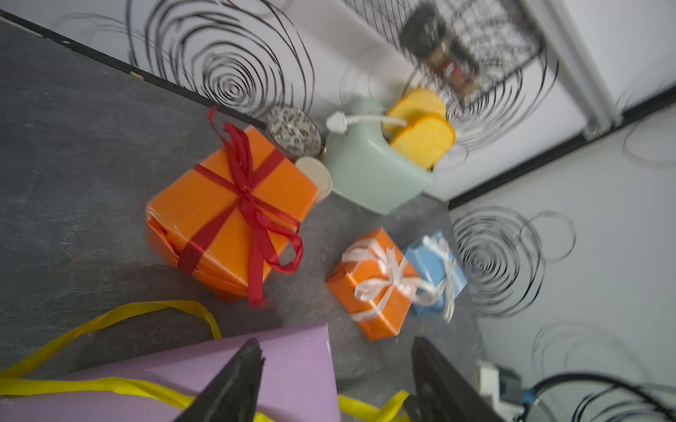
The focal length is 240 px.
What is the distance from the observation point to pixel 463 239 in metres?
0.81

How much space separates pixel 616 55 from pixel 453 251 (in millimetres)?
509

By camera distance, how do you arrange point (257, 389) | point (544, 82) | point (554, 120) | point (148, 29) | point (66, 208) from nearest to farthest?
point (257, 389) < point (66, 208) < point (148, 29) < point (544, 82) < point (554, 120)

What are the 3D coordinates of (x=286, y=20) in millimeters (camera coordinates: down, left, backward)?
(-295, 80, -385)

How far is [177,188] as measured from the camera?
0.846ft

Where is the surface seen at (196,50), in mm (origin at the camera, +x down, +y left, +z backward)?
(-266, 243, -412)

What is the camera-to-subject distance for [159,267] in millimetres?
312

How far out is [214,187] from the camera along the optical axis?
0.28 m

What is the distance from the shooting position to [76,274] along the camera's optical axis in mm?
268

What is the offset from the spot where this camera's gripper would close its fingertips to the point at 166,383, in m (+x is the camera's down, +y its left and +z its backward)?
(0.072, 0.130, -0.086)

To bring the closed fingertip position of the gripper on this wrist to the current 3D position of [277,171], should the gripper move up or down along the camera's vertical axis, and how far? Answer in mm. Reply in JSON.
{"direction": "up", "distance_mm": 107}

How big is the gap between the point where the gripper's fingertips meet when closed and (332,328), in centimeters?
35.0

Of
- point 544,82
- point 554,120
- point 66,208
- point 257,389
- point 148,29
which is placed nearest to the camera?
point 257,389

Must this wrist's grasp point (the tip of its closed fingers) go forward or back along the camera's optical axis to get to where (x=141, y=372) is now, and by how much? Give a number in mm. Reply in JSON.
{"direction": "forward", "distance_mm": 82}

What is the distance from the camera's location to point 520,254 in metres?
0.67

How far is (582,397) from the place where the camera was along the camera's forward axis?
1.694ft

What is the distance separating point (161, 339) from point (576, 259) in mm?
845

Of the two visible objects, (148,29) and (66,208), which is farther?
(148,29)

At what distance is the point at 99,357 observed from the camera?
25.4 cm

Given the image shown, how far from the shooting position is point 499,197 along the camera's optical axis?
0.74 m

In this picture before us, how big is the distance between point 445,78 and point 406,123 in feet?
0.55

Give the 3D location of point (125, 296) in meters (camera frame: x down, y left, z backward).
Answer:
(0.094, 0.253, -0.283)

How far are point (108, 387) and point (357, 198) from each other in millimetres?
447

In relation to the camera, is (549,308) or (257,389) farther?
(549,308)

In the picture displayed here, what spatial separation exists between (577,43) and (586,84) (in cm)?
10.9

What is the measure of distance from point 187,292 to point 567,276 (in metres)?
0.81

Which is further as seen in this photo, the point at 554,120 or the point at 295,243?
the point at 554,120
